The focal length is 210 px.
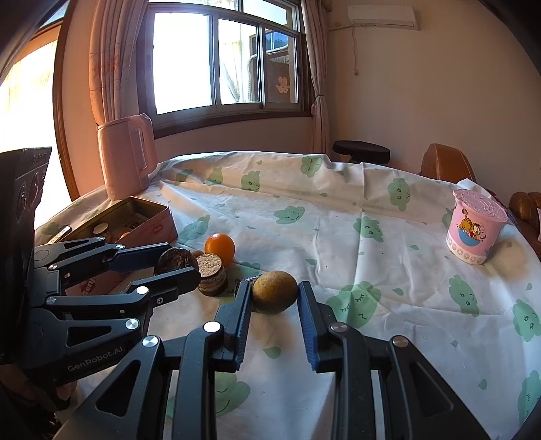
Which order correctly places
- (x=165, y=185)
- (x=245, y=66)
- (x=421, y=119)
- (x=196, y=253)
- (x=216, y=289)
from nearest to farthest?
(x=216, y=289) < (x=196, y=253) < (x=165, y=185) < (x=245, y=66) < (x=421, y=119)

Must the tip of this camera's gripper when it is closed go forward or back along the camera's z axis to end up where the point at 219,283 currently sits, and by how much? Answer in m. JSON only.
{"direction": "forward", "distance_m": 0.061}

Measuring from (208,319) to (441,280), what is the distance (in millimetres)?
263

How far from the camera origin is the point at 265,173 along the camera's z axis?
40.0 centimetres

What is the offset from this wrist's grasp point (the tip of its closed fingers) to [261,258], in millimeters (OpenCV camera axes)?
(-14, -8, 108)

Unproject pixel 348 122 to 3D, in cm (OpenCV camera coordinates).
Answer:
(89.1, -131.1, 209.4)

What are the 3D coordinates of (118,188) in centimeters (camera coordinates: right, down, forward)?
(-40.3, -11.8, 42.5)

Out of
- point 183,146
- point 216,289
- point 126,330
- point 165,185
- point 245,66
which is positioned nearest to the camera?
point 126,330

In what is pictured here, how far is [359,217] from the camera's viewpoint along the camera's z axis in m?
0.308

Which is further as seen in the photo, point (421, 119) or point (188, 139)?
point (421, 119)

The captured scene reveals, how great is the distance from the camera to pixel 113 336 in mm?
62

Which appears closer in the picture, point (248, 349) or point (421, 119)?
point (248, 349)

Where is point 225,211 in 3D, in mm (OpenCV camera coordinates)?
(-80, -37, 342)

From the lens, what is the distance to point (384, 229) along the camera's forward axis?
0.906 ft

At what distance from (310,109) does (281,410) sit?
8.105 ft

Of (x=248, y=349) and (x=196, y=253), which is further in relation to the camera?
(x=196, y=253)

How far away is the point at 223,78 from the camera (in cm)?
127.1

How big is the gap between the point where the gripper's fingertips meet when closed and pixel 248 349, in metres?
0.061

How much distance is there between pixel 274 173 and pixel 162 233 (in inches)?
9.36

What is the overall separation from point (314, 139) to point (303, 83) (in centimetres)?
67.1

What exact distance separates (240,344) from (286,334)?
93mm

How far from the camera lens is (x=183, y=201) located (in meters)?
0.373

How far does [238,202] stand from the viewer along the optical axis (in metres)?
0.365

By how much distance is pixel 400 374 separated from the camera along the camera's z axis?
47 mm

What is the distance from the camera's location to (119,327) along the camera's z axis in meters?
0.069

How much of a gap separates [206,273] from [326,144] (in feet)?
7.685

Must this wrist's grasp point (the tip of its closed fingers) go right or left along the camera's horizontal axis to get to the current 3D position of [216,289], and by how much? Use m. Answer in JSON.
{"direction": "left", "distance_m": 0.055}
